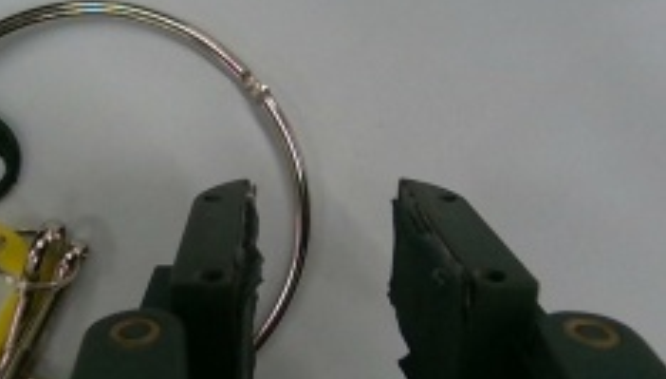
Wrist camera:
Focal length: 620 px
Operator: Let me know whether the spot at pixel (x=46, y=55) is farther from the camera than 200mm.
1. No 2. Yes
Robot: 1. No
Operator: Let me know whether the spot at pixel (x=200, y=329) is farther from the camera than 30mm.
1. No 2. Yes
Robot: 2. Yes
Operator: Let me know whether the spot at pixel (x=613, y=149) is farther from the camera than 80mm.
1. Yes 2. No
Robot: 1. Yes
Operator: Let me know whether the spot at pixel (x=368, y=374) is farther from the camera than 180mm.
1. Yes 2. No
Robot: 2. No
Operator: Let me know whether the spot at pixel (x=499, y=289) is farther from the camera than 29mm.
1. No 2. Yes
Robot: 2. Yes
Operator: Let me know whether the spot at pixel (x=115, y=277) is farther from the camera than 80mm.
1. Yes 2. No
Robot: 1. Yes
